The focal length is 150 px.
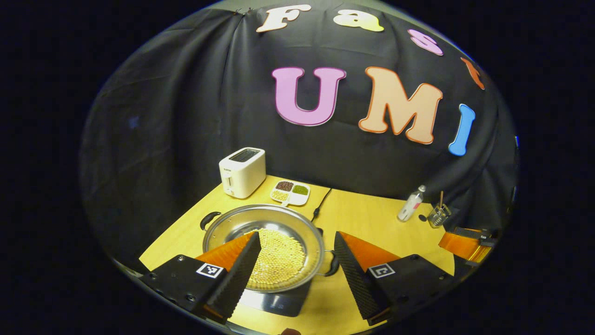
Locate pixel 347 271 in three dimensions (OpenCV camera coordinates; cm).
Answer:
(4.0, 9.4, 9.0)

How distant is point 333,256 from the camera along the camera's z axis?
0.366 meters

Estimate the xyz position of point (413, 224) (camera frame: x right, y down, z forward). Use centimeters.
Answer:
(50.9, 27.0, 46.5)

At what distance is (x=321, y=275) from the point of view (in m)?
0.302

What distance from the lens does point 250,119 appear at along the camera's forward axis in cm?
65.9

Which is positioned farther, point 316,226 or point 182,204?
point 182,204

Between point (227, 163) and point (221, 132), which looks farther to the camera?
point (221, 132)

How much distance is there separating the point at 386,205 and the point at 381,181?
0.469ft

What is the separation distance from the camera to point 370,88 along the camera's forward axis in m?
0.427

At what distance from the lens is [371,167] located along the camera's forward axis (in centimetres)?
57.9

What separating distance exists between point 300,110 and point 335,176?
1.174 feet

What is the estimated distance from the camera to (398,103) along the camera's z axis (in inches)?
15.99

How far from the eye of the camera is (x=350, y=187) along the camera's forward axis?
652mm

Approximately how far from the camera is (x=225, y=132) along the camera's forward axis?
712mm

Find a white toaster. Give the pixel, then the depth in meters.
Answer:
(242,172), 0.516 meters

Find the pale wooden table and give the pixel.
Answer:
[372, 218]

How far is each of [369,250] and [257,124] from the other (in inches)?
27.45

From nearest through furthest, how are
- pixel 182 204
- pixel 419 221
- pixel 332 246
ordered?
pixel 332 246
pixel 419 221
pixel 182 204

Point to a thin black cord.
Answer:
(316, 213)

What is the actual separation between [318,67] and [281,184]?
2.000 feet

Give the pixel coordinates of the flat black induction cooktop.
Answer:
(279, 302)
